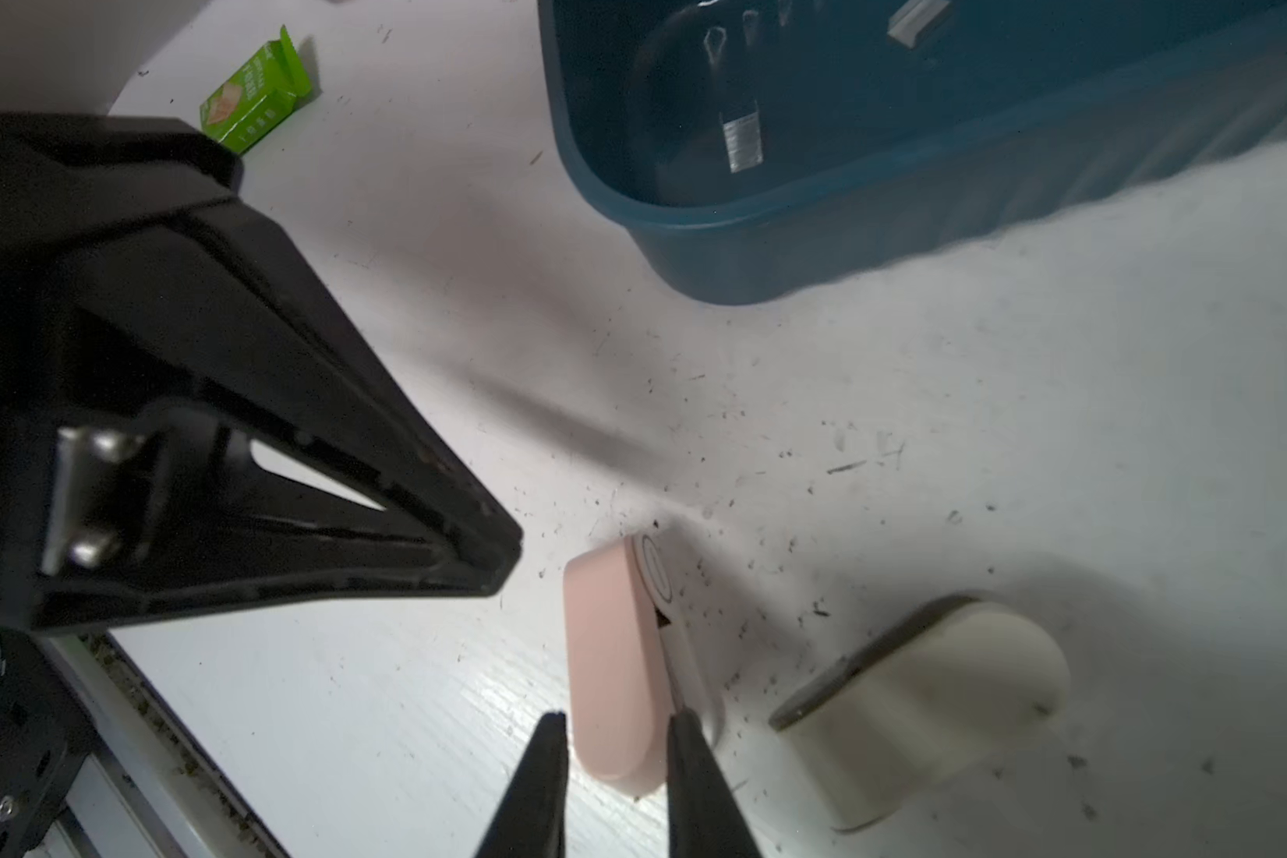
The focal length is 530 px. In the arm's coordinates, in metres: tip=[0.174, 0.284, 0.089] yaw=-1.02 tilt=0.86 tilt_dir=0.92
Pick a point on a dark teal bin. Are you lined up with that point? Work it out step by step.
Dark teal bin: at (797, 144)
Where the gripper would land if it went straight down: (696, 691)
Offset right in the picture ≈ 0.045 m
Offset up in the picture ≈ 0.175 m
Picture right, in the arm's axes = (cos(yaw), sin(yaw)) = (cos(-1.02), sin(-1.02)) = (0.523, -0.852)
Picture up, in the arm's axes = (-sin(yaw), cos(yaw)) = (0.852, 0.523)
Move = offset right × picture right + offset up × picture up = 0.045 × (0.523, -0.852) + 0.175 × (0.852, 0.523) = (0.173, 0.053) m
Goal = tip + move = (0.174, 0.284) + (0.173, 0.053) = (0.347, 0.337) m
Distance to move = √(0.173² + 0.053²) = 0.181 m
Lined up (within 0.02 m)? 0.181 ≥ 0.02, so no
